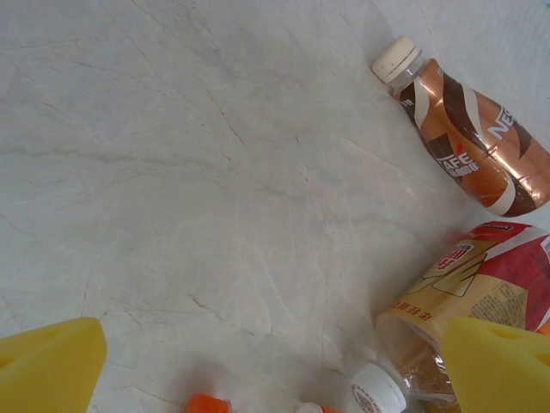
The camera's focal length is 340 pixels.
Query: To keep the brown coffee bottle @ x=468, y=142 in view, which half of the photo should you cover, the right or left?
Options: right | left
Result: left
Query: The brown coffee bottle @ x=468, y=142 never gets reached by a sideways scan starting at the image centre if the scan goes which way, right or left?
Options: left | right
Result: left
